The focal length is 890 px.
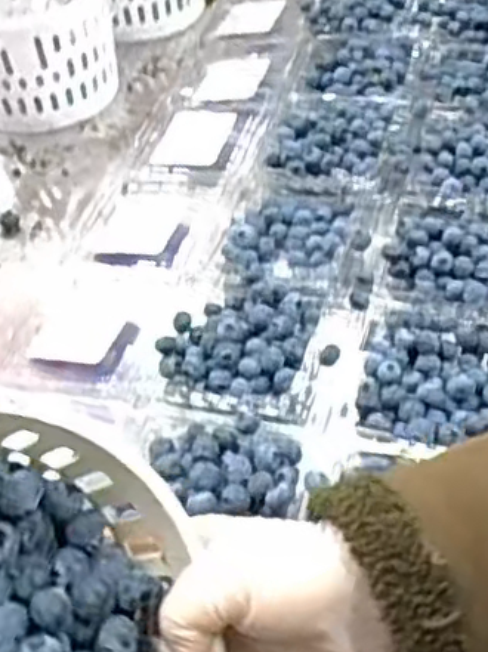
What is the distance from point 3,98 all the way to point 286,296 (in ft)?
1.237

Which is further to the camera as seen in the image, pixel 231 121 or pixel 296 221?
pixel 231 121

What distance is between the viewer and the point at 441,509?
30.8 centimetres

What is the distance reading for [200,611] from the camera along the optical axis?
11.97 inches

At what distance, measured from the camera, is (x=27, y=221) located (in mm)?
764

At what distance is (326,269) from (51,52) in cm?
35.0

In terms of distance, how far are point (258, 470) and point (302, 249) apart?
206 mm

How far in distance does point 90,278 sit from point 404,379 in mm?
278

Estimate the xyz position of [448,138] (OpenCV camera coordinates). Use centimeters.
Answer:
(16.9, -15.5, 72.5)

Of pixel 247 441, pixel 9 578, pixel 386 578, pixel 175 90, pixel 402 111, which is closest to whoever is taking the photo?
pixel 386 578

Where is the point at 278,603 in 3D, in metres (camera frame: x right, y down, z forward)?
(0.012, 0.093, 0.301)

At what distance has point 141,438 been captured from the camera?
572 millimetres

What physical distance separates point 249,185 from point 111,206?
11.6 cm

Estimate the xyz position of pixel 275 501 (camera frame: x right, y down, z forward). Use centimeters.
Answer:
(1.8, 10.0, 50.8)

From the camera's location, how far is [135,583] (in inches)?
13.27

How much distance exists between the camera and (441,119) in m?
0.745

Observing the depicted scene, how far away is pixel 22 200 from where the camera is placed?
0.789m

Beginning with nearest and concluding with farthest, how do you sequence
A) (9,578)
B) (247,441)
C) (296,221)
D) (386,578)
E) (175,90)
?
(386,578) → (9,578) → (247,441) → (296,221) → (175,90)

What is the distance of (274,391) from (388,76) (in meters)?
0.366

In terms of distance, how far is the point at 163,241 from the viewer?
724 millimetres

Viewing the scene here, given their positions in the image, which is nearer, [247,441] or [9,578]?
[9,578]

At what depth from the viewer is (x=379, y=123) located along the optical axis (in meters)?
0.742

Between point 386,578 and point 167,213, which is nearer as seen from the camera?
point 386,578
